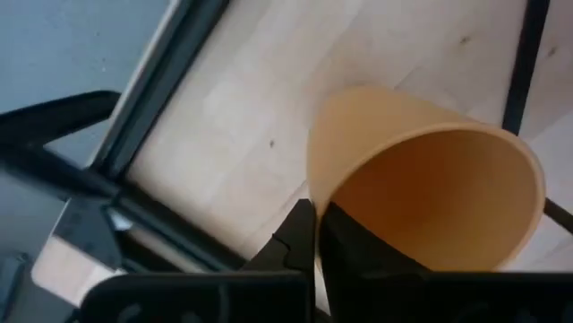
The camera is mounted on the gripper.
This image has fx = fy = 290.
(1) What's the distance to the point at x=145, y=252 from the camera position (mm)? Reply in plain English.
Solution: The distance from the camera to the point at x=145, y=252 is 259 millimetres.
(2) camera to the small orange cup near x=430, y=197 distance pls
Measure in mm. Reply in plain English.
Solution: Measured from the camera, the small orange cup near x=430, y=197 is 145 millimetres away.
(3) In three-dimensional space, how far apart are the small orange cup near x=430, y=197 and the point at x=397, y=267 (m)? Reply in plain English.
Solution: The small orange cup near x=430, y=197 and the point at x=397, y=267 are 0.099 metres apart.
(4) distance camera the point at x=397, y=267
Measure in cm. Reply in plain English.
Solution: Relative to the camera, the point at x=397, y=267 sits at a depth of 5.9 centimetres.
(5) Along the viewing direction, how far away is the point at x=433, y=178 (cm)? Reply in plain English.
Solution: Relative to the camera, the point at x=433, y=178 sits at a depth of 14.5 centimetres.
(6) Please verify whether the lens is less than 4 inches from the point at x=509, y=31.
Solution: no
